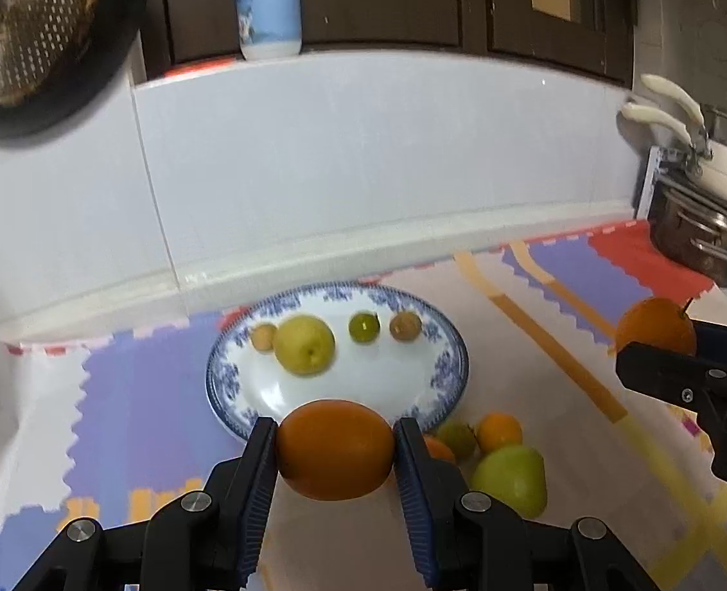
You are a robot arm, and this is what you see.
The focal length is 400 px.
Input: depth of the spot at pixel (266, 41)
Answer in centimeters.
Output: 29.7 cm
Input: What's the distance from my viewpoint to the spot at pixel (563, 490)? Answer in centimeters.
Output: 22.0 cm
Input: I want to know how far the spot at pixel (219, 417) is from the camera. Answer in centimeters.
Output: 26.5 cm
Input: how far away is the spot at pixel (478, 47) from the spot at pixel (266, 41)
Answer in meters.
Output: 0.277 m
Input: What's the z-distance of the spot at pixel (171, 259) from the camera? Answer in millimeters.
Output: 360 mm
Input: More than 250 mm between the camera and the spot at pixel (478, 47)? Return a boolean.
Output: true
